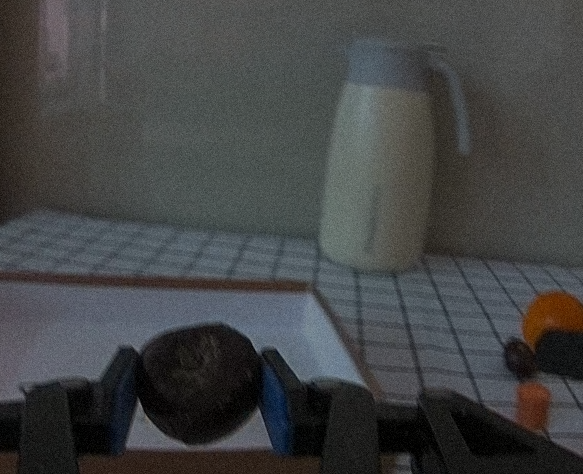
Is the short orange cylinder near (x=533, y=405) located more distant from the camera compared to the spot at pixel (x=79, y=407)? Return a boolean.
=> true
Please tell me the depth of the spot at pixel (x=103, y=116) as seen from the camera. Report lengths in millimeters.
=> approximately 694 millimeters
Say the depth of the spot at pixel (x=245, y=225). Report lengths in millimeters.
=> approximately 721 millimeters
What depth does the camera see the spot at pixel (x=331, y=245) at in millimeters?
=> approximately 621 millimeters
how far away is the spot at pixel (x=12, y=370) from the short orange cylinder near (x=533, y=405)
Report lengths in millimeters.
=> approximately 379 millimeters
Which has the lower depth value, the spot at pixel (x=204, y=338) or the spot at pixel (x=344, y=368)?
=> the spot at pixel (x=204, y=338)
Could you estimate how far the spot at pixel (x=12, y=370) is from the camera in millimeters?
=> approximately 323 millimeters
